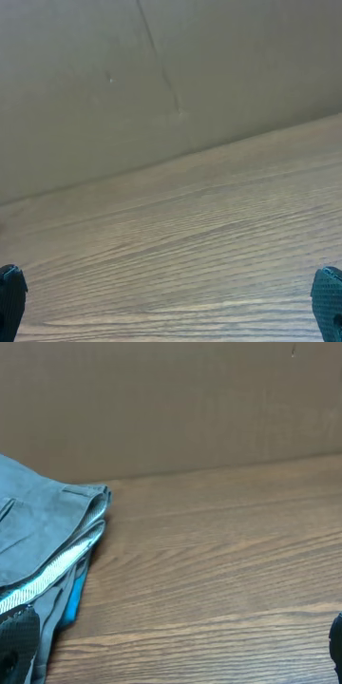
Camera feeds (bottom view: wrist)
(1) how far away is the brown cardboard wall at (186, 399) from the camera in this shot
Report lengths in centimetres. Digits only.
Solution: 54.2
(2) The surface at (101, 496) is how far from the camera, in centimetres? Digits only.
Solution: 38.7
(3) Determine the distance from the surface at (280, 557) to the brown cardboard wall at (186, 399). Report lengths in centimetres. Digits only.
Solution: 32.4
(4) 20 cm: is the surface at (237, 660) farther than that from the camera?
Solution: Yes.
